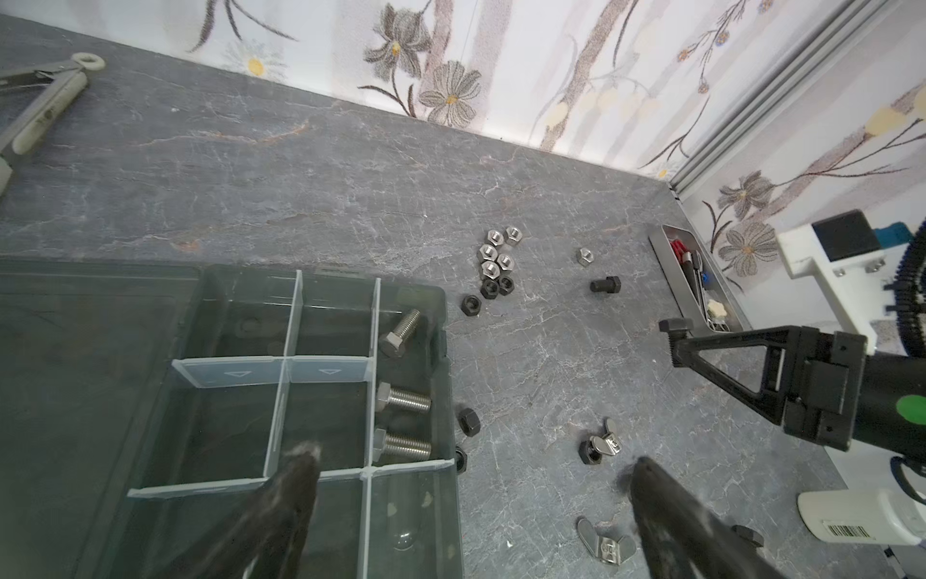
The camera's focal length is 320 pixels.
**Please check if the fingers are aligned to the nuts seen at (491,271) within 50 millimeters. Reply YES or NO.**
NO.

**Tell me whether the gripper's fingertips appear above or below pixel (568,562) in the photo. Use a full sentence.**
In the photo, the gripper's fingertips are above pixel (568,562).

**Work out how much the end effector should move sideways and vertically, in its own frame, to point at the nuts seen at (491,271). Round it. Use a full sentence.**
Aligning the claw with the nuts seen at (491,271) in the gripper's frame takes 0.03 meters to the right and 0.08 meters down.

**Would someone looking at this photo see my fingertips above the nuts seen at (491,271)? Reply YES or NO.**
NO.

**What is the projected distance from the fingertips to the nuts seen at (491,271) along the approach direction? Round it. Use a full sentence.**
The axial distance from the jaws to the nuts seen at (491,271) is 0.32 meters.

